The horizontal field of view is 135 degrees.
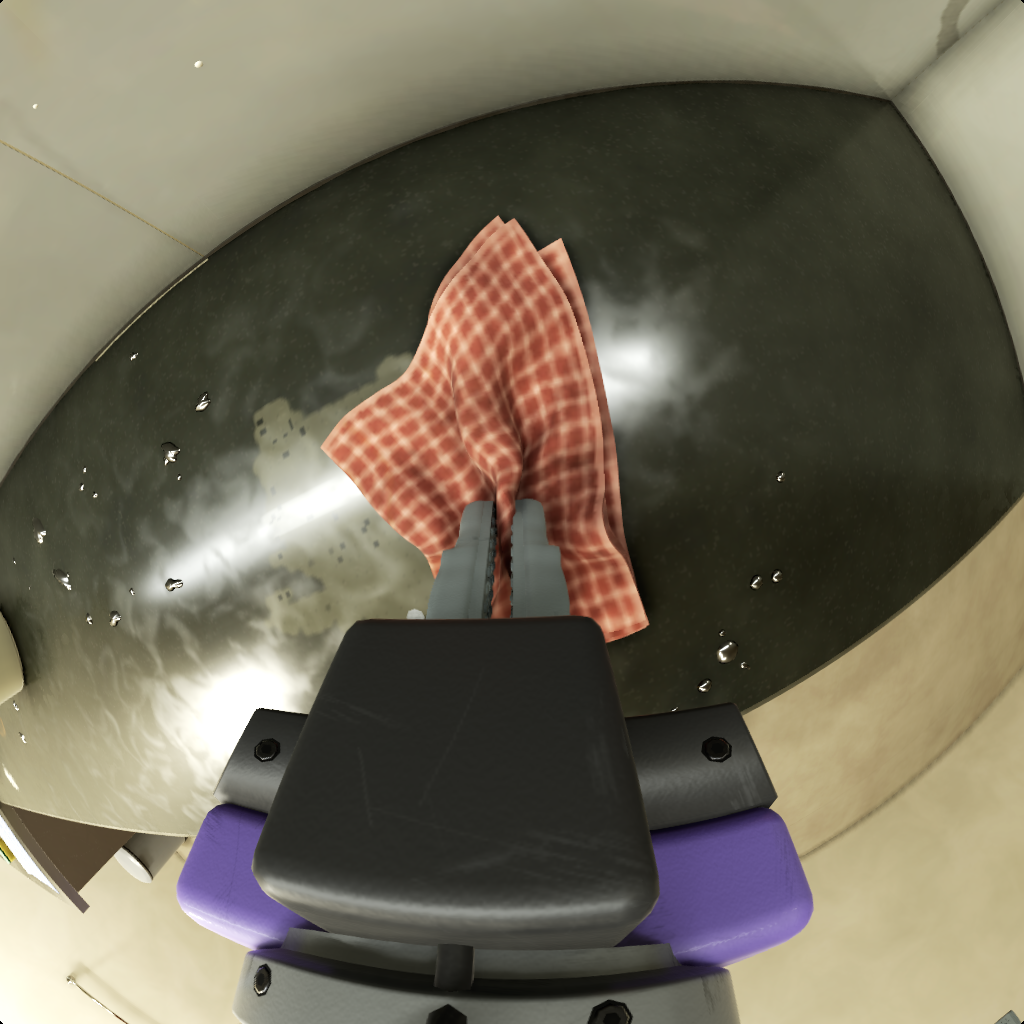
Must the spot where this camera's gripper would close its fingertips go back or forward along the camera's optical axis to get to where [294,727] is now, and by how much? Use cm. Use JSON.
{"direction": "back", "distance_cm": 11.1}

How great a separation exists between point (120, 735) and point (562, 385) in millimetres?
380

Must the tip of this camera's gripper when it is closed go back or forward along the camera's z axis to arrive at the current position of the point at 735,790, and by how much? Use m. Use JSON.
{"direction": "back", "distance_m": 0.124}

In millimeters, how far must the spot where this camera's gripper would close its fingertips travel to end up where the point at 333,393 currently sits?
91

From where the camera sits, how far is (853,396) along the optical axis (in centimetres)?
16.5

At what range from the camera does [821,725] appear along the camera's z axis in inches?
44.94

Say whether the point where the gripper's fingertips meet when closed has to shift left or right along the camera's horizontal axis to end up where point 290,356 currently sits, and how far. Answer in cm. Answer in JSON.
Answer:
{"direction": "left", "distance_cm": 9.6}

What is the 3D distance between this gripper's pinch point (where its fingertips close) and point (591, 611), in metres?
0.052

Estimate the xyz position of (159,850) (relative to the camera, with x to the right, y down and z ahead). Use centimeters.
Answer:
(-159.9, 153.6, 106.4)

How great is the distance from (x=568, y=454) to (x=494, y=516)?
0.037 m

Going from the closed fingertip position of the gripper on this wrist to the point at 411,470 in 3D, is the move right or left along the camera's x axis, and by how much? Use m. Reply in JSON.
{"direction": "left", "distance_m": 0.036}

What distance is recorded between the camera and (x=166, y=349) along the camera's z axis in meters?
0.169

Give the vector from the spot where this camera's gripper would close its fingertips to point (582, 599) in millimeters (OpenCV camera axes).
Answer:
(32, 33, 5)

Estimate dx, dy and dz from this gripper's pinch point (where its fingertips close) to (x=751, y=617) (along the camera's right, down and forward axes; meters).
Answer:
(0.115, 0.046, 0.009)

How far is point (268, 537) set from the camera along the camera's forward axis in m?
0.178

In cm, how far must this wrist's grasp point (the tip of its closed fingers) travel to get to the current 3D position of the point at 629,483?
5.3

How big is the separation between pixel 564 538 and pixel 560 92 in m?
0.225

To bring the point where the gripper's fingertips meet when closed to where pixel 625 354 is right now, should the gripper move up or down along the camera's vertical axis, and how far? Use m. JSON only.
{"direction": "up", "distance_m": 0.068}

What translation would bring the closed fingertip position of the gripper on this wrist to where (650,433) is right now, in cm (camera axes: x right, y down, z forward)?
(6.0, -3.5, 0.1)

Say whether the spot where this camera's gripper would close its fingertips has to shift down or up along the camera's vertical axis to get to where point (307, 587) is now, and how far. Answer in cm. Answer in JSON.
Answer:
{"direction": "down", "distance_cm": 3.1}
